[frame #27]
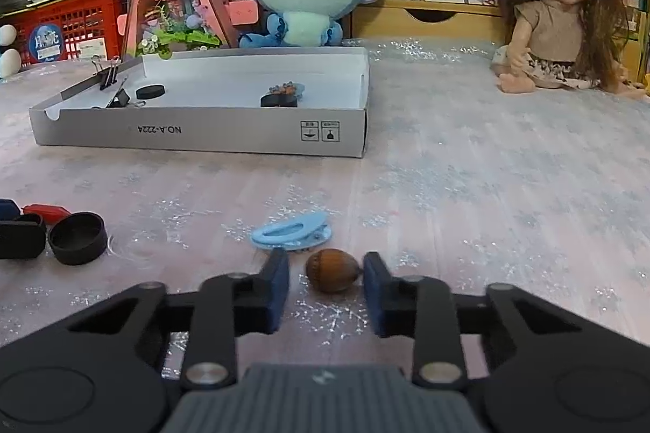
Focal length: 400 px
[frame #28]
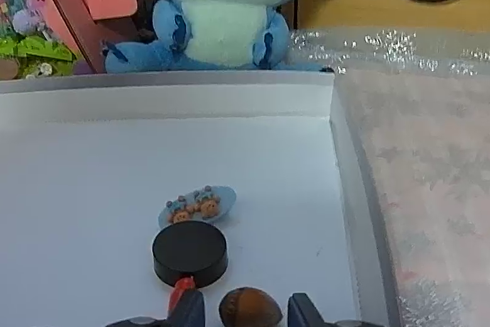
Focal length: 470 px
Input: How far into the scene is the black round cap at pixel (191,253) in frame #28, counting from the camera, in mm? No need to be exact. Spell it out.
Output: Two hundred two millimetres.
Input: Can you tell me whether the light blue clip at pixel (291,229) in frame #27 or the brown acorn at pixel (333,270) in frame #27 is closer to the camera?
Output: The brown acorn.
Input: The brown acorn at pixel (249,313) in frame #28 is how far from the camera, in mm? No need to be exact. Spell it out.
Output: One hundred seventy-three millimetres.
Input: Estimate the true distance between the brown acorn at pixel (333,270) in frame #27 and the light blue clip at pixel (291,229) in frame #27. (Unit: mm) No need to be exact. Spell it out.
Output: Thirty-nine millimetres.
